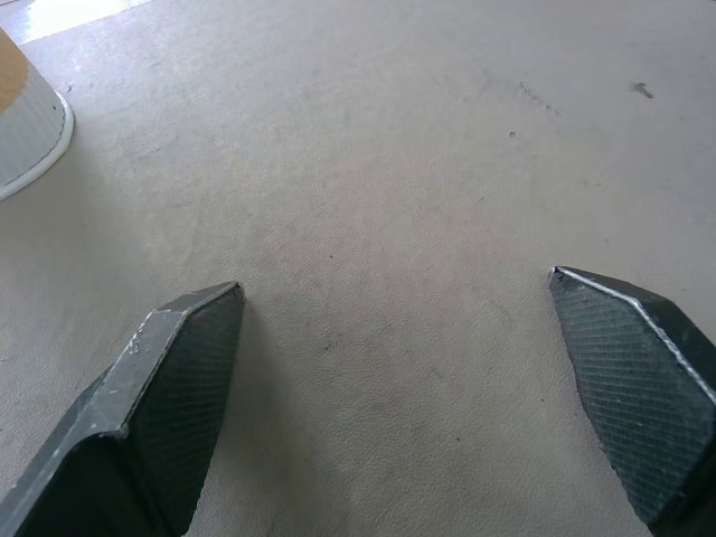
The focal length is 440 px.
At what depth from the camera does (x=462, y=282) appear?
0.11m

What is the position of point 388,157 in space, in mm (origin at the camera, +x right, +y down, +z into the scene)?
(9, -33, 128)

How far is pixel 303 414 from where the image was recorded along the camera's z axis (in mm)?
90

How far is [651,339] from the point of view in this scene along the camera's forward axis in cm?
6.6

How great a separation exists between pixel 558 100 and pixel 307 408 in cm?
12.4

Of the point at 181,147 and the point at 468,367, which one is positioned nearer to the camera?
the point at 468,367

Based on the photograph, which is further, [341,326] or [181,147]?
[181,147]

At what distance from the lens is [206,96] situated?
15.4cm

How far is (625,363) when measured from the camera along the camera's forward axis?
7.2 cm

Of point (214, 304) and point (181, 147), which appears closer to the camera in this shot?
point (214, 304)

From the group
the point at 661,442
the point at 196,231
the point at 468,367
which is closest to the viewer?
the point at 661,442

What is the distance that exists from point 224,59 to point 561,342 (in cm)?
15.3

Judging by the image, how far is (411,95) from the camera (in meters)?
0.14

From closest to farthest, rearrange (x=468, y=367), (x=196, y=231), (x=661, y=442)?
(x=661, y=442) < (x=468, y=367) < (x=196, y=231)

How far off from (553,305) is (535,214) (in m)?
0.02

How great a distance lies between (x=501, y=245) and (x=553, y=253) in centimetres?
1.2

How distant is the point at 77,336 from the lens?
0.336 feet

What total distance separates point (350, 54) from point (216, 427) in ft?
0.45

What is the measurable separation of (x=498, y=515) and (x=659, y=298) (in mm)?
48

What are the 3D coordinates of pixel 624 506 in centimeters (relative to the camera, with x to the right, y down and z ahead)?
(4.9, 4.3, 7.9)

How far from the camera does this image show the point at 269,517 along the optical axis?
0.263 ft

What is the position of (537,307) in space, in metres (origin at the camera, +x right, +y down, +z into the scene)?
(0.043, 0.009, 0.105)

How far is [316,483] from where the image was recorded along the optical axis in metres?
0.08
